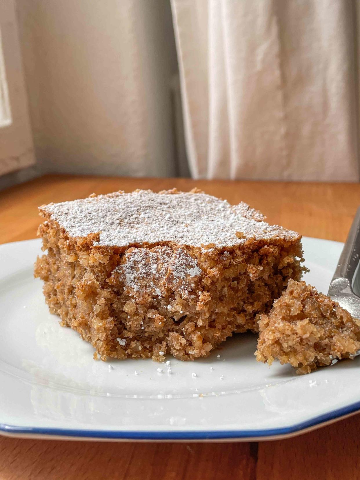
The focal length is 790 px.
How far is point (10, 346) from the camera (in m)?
0.256
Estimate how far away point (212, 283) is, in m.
0.247
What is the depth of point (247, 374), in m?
0.237
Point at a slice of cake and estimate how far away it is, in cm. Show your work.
Position in the image: (161, 270)
Endpoints: (34, 272), (299, 270)
Size in pixels = sqrt((299 - 34)^2 + (272 - 270)^2) = 265 px
Real size ≈ 8.5 cm
Depth = focal length * real size / size in pixels = 790 * 8.5 / 265 = 25.3 cm
